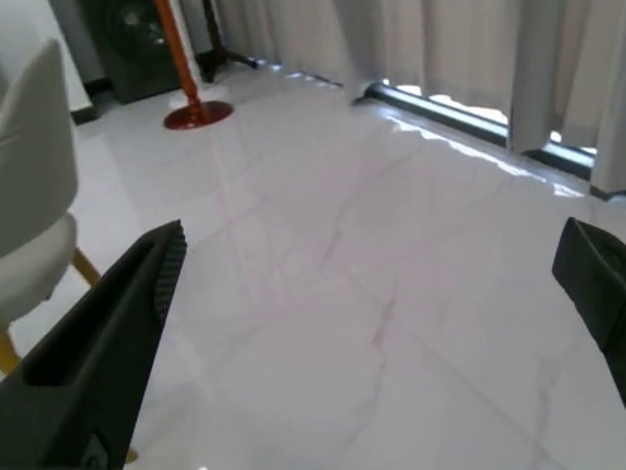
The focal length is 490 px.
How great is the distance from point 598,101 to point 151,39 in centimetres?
255.7

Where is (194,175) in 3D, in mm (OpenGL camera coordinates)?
(-506, 255, -2152)

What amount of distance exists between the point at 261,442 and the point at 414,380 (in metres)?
0.358

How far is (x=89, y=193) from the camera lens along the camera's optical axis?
217.5 cm

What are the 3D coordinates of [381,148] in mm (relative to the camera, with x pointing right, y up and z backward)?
(300, 368, -2098)

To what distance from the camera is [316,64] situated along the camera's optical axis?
286.8cm

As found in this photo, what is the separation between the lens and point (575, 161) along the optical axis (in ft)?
5.391

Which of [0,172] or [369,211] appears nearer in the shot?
[0,172]

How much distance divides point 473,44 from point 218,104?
1.514m

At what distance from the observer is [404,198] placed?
1.728m

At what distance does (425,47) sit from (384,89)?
43.2 centimetres

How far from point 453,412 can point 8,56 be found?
3.097 m

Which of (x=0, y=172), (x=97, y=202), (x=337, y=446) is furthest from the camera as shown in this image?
(x=97, y=202)

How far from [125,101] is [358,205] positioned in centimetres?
215.9

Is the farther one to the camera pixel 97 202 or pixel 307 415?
pixel 97 202

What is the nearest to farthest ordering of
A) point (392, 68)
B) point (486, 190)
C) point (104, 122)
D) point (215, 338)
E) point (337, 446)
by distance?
point (337, 446) → point (215, 338) → point (486, 190) → point (392, 68) → point (104, 122)

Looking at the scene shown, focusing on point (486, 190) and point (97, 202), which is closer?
point (486, 190)

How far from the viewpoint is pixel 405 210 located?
5.452 feet

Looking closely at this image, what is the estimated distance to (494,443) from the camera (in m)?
0.916

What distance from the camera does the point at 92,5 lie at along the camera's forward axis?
9.426ft

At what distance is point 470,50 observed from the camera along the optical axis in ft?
6.360

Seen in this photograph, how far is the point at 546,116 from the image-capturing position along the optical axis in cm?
169.4

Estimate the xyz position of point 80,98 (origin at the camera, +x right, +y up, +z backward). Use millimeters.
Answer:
(-1406, 826, -3035)
